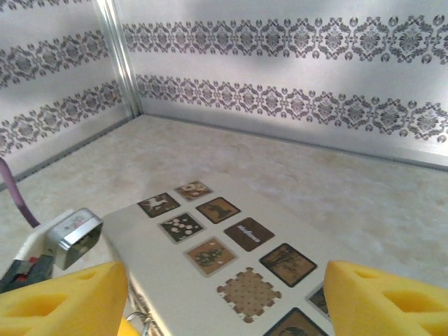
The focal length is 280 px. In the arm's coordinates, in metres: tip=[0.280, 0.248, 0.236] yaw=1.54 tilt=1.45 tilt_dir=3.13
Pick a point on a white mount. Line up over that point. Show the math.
White mount: at (39, 239)
Going straight down, the gripper lands: below the picture
Gap right in the picture ≈ -0.150 m
Gap up in the picture ≈ 0.089 m
Picture right, in the arm's axes = (cos(yaw), sin(yaw)) = (cos(1.54), sin(1.54)) = (0.031, 1.000)
Picture up, in the arm's axes = (-sin(yaw), cos(yaw)) = (-1.000, 0.031)
Move = gap right × picture right + gap up × picture up = -0.150 × (0.031, 1.000) + 0.089 × (-1.000, 0.031) = (-0.094, -0.147) m
Goal = tip + move = (0.280, 0.248) + (-0.094, -0.147) = (0.186, 0.101) m
Distance to move = √((-0.094)² + (-0.147)²) = 0.174 m
Lined up already (within 0.02 m)? 0.174 ≥ 0.02, so no
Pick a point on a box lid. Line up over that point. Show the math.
Box lid: at (210, 231)
Going straight down, the gripper lands: below the picture
Gap right in the picture ≈ -0.028 m
Gap up in the picture ≈ 0.146 m
Picture right, in the arm's axes = (cos(yaw), sin(yaw)) = (cos(1.54), sin(1.54)) = (0.031, 1.000)
Picture up, in the arm's axes = (-sin(yaw), cos(yaw)) = (-1.000, 0.031)
Move = gap right × picture right + gap up × picture up = -0.028 × (0.031, 1.000) + 0.146 × (-1.000, 0.031) = (-0.147, -0.023) m
Goal = tip + move = (0.280, 0.248) + (-0.147, -0.023) = (0.133, 0.225) m
Distance to move = √((-0.147)² + (-0.023)²) = 0.149 m
Lined up already (within 0.02 m)? 0.149 ≥ 0.02, so no
